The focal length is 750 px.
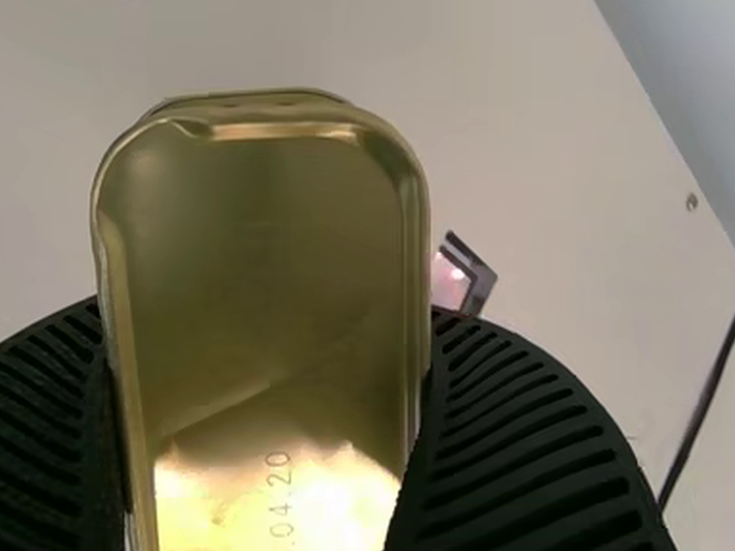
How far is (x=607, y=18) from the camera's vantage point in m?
0.578

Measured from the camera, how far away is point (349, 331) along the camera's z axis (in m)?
0.109

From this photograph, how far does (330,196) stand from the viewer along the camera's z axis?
0.105m

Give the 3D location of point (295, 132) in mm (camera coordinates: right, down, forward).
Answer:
(-10, -19, 102)

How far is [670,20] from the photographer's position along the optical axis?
0.554 metres

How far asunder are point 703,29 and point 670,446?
38.5 centimetres

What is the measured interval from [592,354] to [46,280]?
43.7 centimetres

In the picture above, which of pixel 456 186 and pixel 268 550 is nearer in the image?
pixel 268 550

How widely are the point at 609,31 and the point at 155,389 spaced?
20.86 inches

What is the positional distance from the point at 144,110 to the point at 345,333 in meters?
0.250

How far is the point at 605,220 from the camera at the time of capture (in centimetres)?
58.8

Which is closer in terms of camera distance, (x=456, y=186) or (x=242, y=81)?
(x=242, y=81)

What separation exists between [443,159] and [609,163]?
0.617 feet

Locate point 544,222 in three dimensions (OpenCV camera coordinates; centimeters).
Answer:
(12.4, -3.7, 53.6)

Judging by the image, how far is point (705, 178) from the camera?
28.27 inches

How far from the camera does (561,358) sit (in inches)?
22.72

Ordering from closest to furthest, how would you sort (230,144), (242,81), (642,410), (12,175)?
(230,144) < (12,175) < (242,81) < (642,410)

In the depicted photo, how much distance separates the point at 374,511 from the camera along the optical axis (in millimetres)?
116

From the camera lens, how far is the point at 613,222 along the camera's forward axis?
597mm

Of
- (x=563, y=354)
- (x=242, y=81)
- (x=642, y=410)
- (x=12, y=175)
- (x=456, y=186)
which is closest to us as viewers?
(x=12, y=175)

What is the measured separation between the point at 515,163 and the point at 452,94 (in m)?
0.077

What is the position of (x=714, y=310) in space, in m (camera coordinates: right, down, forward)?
(0.338, 0.035, 0.741)
